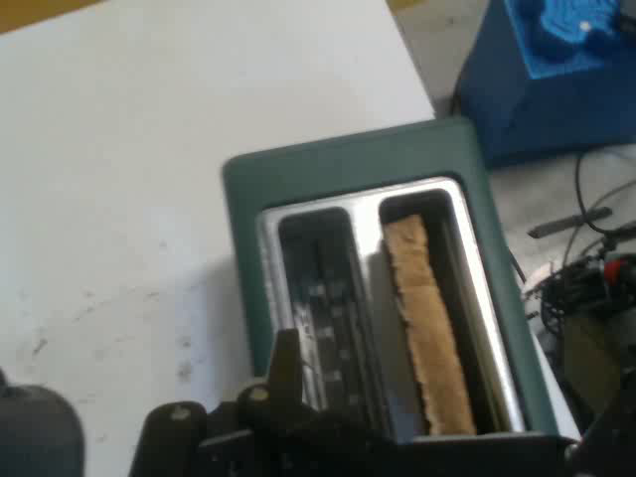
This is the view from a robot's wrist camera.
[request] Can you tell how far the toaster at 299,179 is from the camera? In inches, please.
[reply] 11.3 inches
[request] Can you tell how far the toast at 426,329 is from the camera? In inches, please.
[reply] 8.4 inches
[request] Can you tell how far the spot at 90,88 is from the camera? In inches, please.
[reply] 19.0 inches
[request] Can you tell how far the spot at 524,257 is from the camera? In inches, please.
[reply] 39.3 inches
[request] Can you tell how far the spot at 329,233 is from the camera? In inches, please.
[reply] 12.0 inches
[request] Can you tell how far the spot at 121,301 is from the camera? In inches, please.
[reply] 17.1 inches
